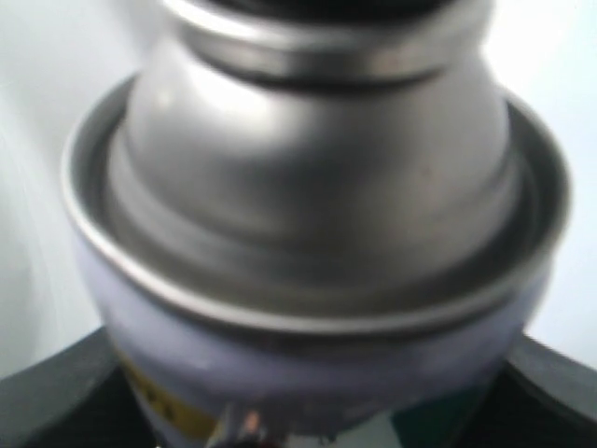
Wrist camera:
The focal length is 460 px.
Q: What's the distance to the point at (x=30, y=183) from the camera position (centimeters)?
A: 66.6 cm
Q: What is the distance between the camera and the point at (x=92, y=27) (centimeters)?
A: 59.4 cm
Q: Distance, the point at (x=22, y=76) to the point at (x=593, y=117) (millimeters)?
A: 650 mm
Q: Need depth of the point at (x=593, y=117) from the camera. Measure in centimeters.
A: 18.7 cm
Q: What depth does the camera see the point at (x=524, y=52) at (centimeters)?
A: 22.4 cm
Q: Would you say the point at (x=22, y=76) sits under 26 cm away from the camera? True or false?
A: false
